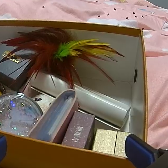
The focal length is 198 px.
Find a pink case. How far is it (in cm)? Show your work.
Pixel: (56, 116)
Endpoints: (47, 110), (68, 125)
Apparent size = √((68 - 47)² + (125 - 110)²) = 26 px
True size ≈ 2.7 cm
Distance = focal length × true size / apparent size = 198 × 2.7 / 26 = 20.6 cm
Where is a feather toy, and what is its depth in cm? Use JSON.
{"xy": [59, 48], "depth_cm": 31.8}
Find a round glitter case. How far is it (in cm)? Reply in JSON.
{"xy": [13, 111], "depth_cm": 22.1}
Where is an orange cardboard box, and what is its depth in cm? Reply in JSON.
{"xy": [59, 163], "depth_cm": 18.3}
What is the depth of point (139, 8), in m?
0.886
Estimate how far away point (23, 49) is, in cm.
32.5
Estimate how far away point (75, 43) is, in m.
0.307
